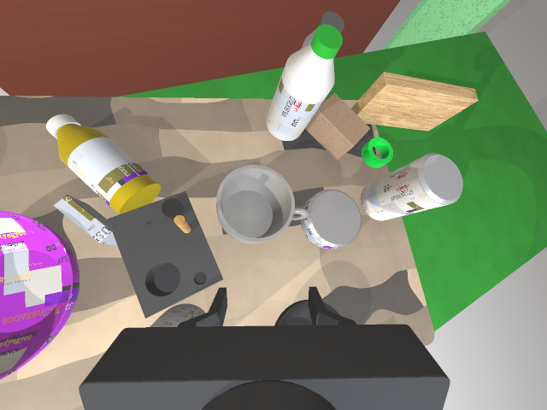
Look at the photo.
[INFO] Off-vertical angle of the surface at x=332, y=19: 90°
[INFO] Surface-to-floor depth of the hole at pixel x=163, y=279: 0.037 m
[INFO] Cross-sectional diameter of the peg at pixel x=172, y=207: 0.021 m
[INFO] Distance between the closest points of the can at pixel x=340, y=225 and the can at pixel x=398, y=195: 0.028 m
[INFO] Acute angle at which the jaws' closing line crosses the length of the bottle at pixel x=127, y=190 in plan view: 42°
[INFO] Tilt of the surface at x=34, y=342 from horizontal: 50°
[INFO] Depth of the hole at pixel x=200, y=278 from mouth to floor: 0.022 m
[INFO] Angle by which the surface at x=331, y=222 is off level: 0°
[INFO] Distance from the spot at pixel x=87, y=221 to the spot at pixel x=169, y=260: 0.097 m
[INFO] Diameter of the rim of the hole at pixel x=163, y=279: 0.033 m
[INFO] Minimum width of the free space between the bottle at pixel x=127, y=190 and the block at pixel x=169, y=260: 0.008 m
